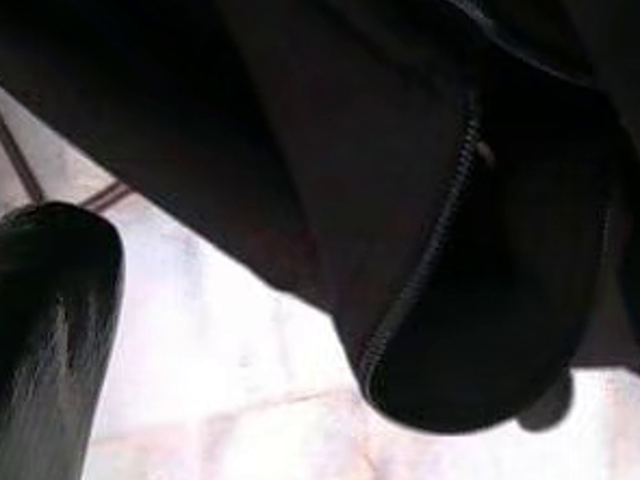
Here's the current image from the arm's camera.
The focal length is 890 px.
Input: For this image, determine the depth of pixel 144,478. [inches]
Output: The camera is 36.3 inches from pixel 144,478.
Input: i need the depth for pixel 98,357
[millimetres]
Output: It's roughly 94 millimetres from the lens.
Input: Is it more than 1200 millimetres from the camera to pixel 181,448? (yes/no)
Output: no
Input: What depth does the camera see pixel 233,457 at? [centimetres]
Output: Somewhere near 87.6 centimetres.
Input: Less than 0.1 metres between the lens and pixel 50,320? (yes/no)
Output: yes
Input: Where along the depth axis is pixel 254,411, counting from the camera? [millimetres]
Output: 879 millimetres, roughly.
